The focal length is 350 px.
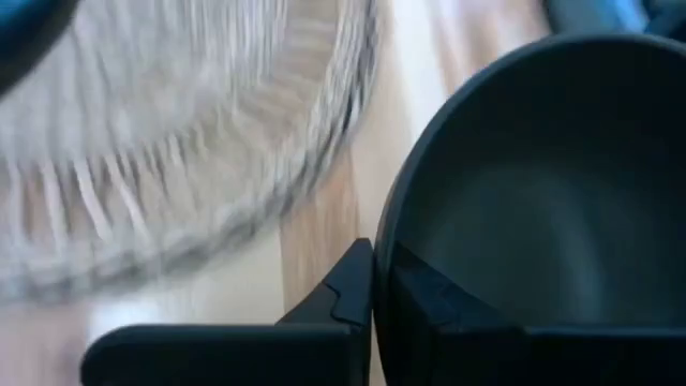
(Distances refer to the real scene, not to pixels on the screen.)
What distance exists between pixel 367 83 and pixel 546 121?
0.130 meters

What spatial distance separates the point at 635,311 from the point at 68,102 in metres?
0.286

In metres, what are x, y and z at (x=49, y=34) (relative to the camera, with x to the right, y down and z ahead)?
(-0.166, -0.091, 0.193)

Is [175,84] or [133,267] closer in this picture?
[133,267]

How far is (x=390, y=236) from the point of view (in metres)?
0.091

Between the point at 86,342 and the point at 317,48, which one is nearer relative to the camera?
the point at 86,342

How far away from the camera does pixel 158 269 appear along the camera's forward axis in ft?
0.550

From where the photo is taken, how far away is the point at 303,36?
23.3cm

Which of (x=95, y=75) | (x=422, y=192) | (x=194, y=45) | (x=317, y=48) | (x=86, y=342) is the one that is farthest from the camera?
(x=317, y=48)

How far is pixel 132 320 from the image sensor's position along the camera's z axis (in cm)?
16.3

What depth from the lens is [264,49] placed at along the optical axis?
222mm

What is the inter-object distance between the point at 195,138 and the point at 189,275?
0.246 ft

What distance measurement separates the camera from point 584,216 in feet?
0.476

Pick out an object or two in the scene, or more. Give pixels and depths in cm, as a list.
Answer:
- hollow (525,214): 14.1 cm

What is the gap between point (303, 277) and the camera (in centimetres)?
18.8

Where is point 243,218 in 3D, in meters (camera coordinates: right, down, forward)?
(-0.054, 0.012, 0.186)

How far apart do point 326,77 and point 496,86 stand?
0.135 m

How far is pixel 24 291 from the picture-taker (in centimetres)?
15.2
